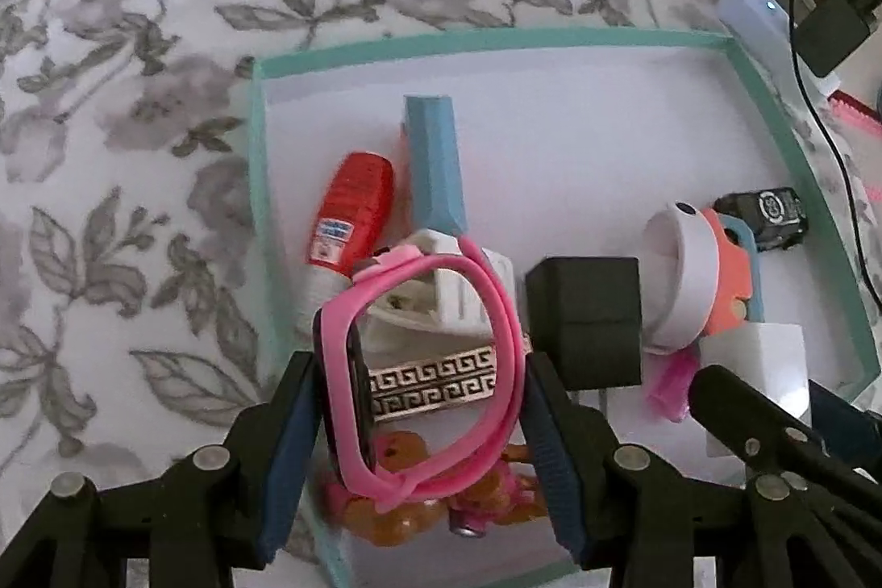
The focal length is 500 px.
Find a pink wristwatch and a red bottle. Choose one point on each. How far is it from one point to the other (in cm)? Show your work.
Pink wristwatch: pixel (500, 330), depth ≈ 11.7 cm
Red bottle: pixel (354, 207), depth ≈ 18.9 cm
Gap across the image ≈ 5.5 cm
Depth gap = 18.9 - 11.7 = 7.2 cm
Distance = sqrt(gap across the image^2 + depth gap^2) = sqrt(5.5^2 + 7.2^2) = 9.1 cm
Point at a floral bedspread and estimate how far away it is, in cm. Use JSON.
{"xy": [14, 169], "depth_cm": 20.2}
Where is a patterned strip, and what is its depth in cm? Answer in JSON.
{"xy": [432, 386], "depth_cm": 17.1}
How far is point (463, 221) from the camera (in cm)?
17.3
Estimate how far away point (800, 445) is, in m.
0.086
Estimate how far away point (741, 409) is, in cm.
11.3
